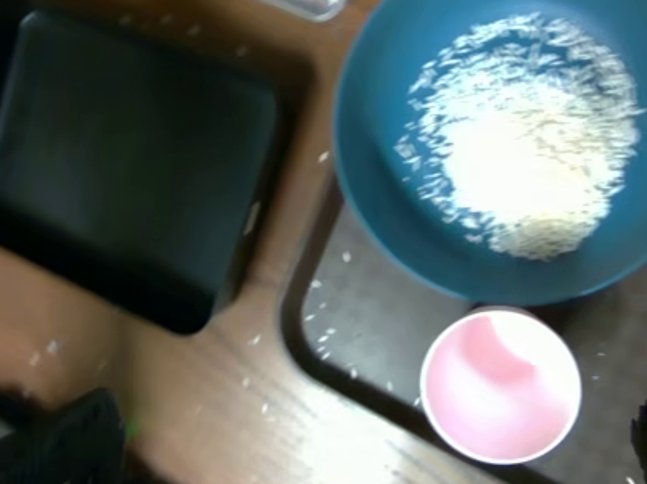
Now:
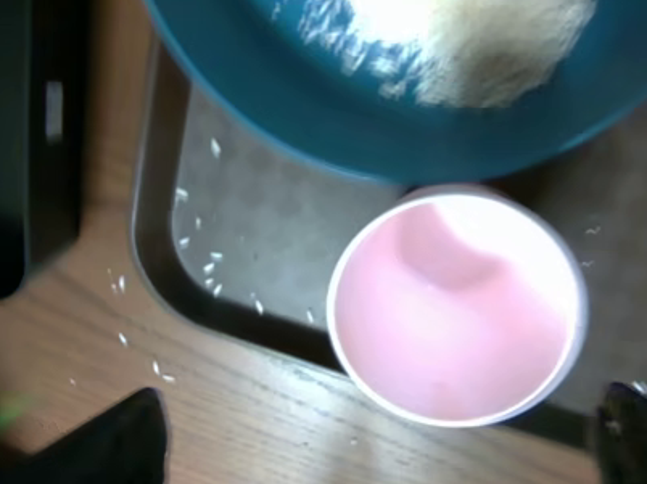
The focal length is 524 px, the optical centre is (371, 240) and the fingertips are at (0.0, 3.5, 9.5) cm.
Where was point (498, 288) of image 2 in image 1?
[527, 384]
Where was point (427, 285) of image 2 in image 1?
[480, 375]
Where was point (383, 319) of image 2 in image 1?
[450, 390]
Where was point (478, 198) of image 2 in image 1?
[521, 318]
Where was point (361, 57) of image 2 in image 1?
[455, 215]
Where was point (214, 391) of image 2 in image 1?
[304, 434]
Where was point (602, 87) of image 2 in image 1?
[609, 260]
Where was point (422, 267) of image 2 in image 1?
[478, 362]
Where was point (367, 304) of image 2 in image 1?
[442, 377]
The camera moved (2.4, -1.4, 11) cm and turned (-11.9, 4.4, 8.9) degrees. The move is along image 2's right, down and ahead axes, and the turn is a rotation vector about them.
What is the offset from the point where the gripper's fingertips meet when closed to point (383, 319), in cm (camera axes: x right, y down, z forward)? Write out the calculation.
In image 1: (450, 390)
Lens distortion: small
With the camera's turn undone = (450, 390) rotated by (11.9, -4.4, -8.9) degrees = (420, 267)
Parallax in y = 267 − 319 = -52 px
Pixels from centre = 267 − 240 = 27 px
Depth = (focal length × move down − pixels from centre × move ahead) / parallax = (524 × (-1.4) − 27 × 11) / (-52) = (-733.6 − 297) / (-52) = -1030.6 / (-52) = 19.8 cm
Right of the camera = (x − centre x) × depth / focal length = (383 − 371) × 19.8 / 524 = 0.5 cm
Down from the camera = (y − centre y) × depth / focal length = (319 − 240) × 19.8 / 524 = 3.0 cm
Offset = (right, down, depth) − fingertips = (0.5, 3.0, 19.8) − (0.0, 3.5, 9.5) = (0.5, -0.5, 10.3) cm
Between the fingers? no
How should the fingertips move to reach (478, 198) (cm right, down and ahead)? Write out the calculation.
In image 1: (521, 318)
Lens distortion: small, but the point shifts too little to triangulate reliably
Depth by eye ≈ 15.2 cm
Right of the camera = (x − centre x) × depth / focal length = (478 − 371) × 15.2 / 524 = 3.1 cm
Down from the camera = (y − centre y) × depth / focal length = (198 − 240) × 15.2 / 524 = -1.2 cm
Offset = (right, down, depth) − fingertips = (3.1, -1.2, 15.2) − (0.0, 3.5, 9.5) = (3.1, -4.7, 5.7) cm
Between the fingers? no
